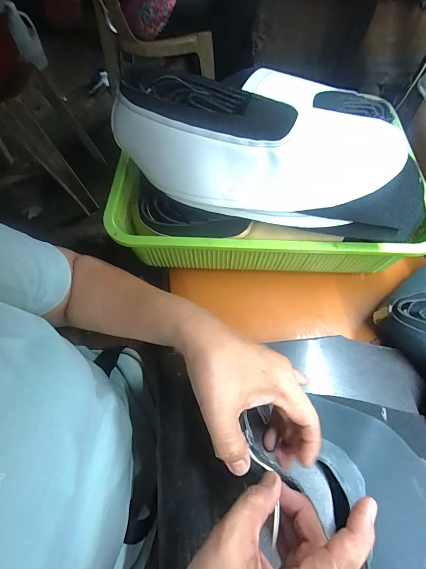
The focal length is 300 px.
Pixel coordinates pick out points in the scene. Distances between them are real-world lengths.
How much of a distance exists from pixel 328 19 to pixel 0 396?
1209 mm

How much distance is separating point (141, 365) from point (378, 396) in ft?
1.118

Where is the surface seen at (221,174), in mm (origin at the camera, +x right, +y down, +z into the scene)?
(9, -111, 301)

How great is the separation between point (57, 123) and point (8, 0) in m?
0.756

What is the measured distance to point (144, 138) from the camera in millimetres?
292

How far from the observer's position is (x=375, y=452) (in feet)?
0.981

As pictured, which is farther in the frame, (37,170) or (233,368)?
(37,170)

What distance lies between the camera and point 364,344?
371 millimetres

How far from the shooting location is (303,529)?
0.206 metres

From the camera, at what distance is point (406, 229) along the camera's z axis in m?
0.293

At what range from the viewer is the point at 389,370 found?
1.168ft

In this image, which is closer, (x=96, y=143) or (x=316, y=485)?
(x=316, y=485)

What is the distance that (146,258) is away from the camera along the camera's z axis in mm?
414

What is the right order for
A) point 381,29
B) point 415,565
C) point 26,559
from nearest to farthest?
point 26,559 → point 415,565 → point 381,29

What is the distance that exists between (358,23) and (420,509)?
116.3 centimetres

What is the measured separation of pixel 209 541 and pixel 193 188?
29.5 cm

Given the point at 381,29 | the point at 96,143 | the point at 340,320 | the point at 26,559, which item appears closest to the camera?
the point at 26,559

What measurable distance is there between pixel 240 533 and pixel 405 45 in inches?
50.41

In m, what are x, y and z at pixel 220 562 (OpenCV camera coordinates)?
(0.004, 0.173, 0.186)

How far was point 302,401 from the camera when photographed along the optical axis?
0.229 m

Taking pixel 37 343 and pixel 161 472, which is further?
pixel 161 472

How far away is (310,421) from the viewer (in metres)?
0.231

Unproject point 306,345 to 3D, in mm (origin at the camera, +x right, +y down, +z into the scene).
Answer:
(115, 75, 368)
